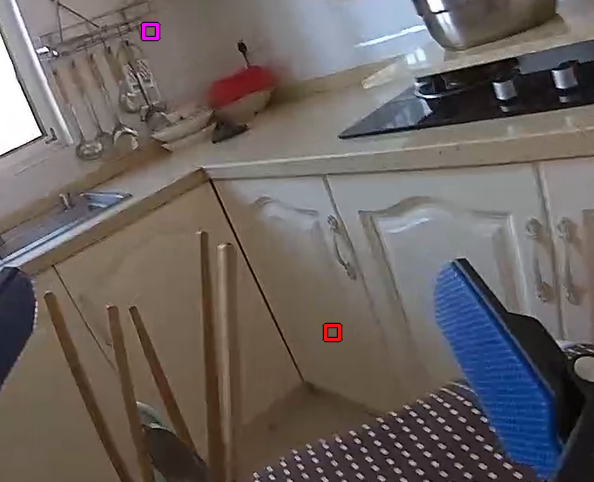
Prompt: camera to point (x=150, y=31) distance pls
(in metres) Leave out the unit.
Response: 1.63

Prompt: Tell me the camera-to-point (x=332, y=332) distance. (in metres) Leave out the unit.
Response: 1.19

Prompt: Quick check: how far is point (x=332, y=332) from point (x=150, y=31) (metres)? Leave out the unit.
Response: 1.23

